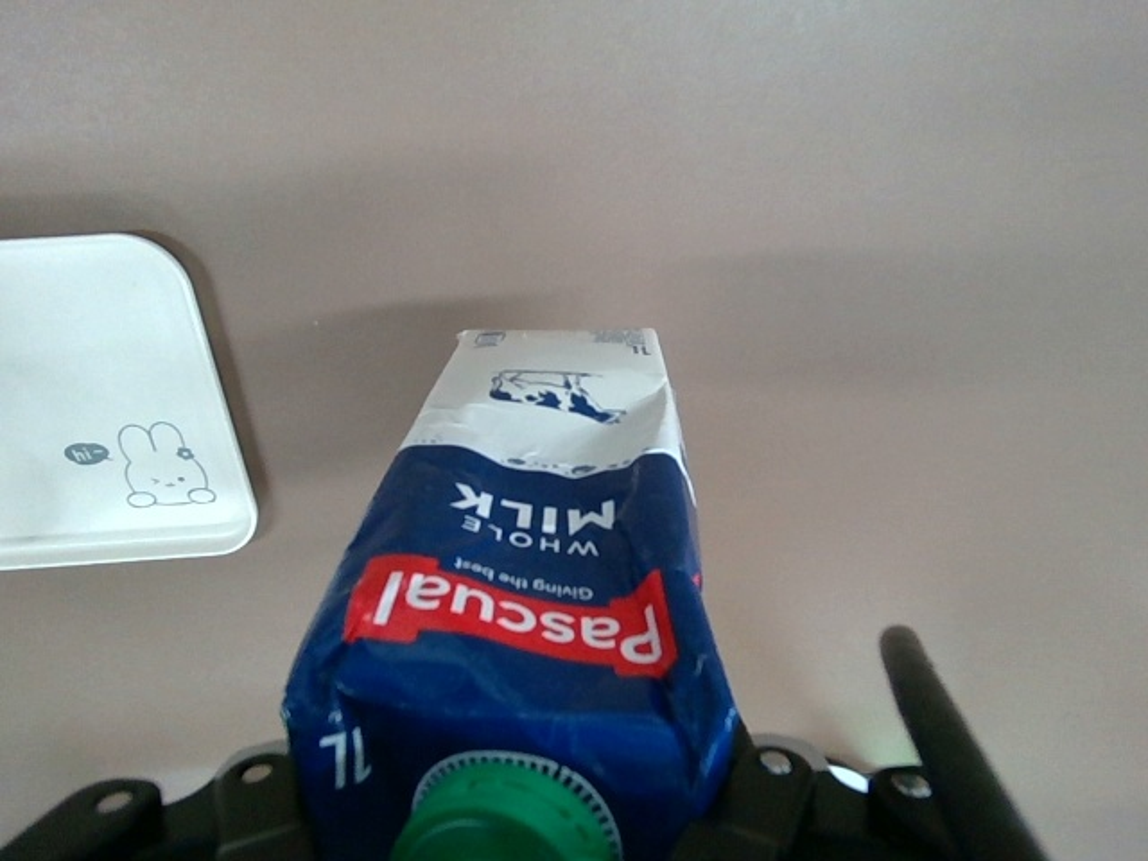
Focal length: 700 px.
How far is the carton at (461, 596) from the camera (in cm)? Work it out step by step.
Real size ~ 6.6 cm
Edges: (324, 598), (702, 594)
Size in the image = sqrt((702 - 324)**2 + (598 - 594)**2) = 378 px
Depth = focal length * real size / size in the image = 700 * 6.6 / 378 = 12.2 cm
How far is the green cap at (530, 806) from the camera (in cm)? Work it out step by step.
Real size ~ 2.7 cm
Edges: (413, 806), (607, 806)
Size in the image = 607 - 413 = 194 px
Depth = focal length * real size / size in the image = 700 * 2.7 / 194 = 9.7 cm
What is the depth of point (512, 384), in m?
0.20
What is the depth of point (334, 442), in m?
0.46
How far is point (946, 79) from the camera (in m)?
0.38
